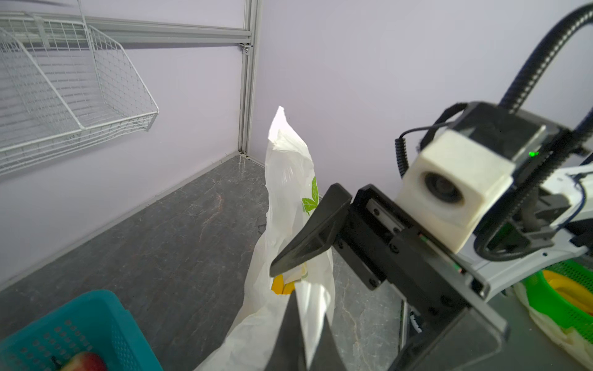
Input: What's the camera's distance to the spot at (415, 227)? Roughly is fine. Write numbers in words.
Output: Fifteen centimetres
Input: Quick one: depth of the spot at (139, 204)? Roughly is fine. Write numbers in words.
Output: Fifty-eight centimetres
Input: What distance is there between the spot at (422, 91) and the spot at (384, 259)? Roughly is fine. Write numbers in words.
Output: Fifty-seven centimetres
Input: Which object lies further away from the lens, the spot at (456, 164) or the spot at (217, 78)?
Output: The spot at (217, 78)
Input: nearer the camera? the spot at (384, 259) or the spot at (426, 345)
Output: The spot at (426, 345)
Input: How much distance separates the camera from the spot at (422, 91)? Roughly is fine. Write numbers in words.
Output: Fifty-seven centimetres
